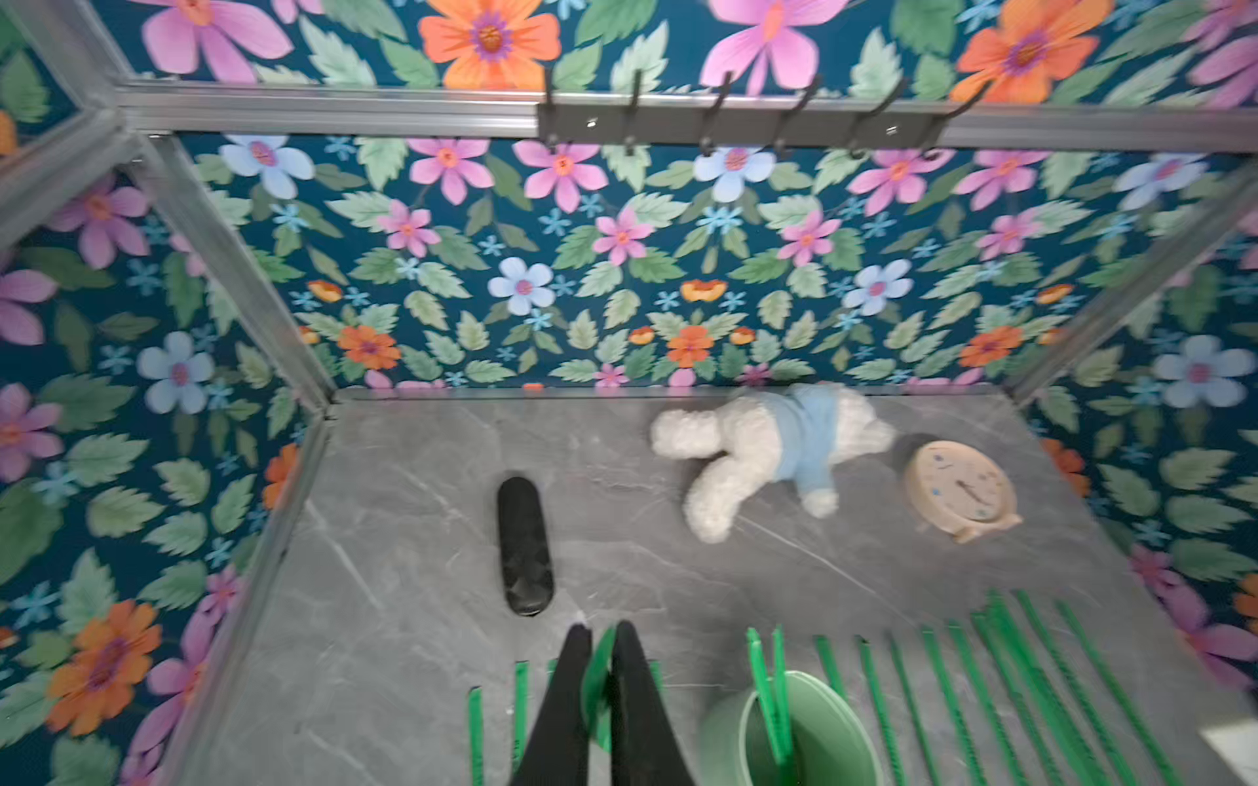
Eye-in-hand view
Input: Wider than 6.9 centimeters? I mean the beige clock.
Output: Yes.
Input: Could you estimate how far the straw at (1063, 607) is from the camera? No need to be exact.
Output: 55 centimeters, roughly.
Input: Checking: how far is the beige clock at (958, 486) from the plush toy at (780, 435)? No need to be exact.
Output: Looks like 28 centimeters.
